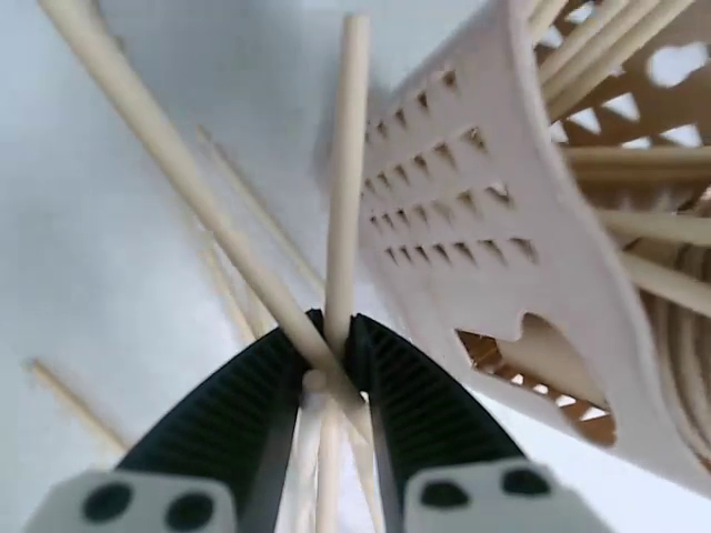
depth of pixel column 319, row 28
~24.6 centimetres
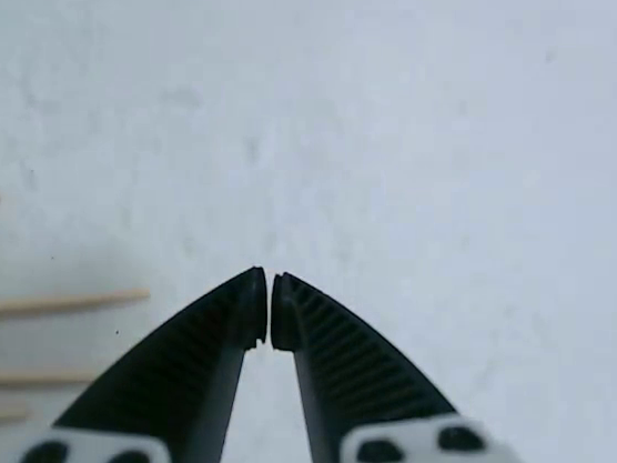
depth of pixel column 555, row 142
~28.2 centimetres
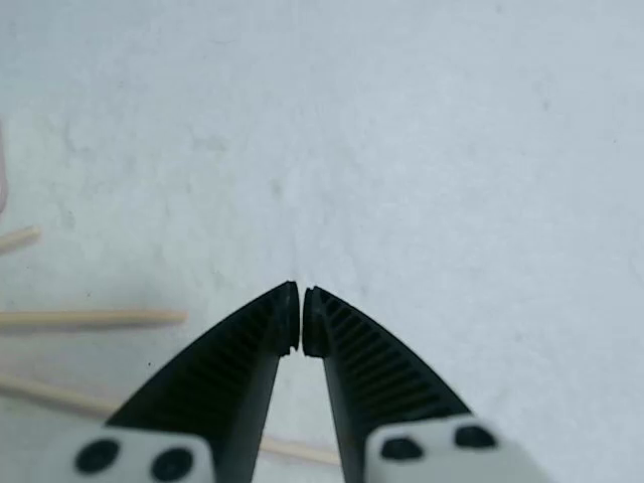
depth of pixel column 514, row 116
~29.4 centimetres
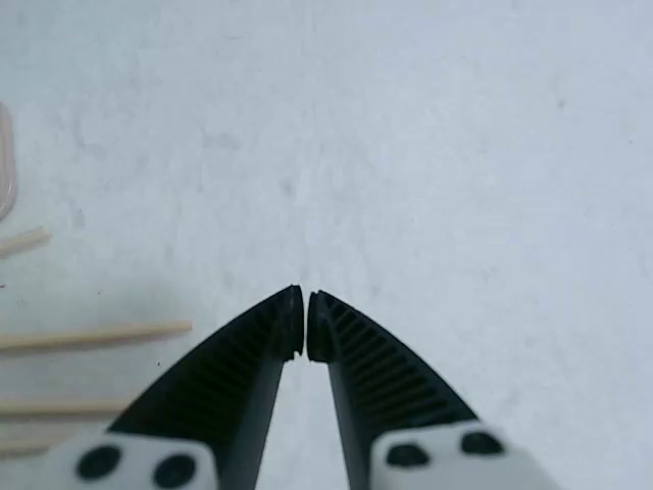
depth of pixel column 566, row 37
~32.3 centimetres
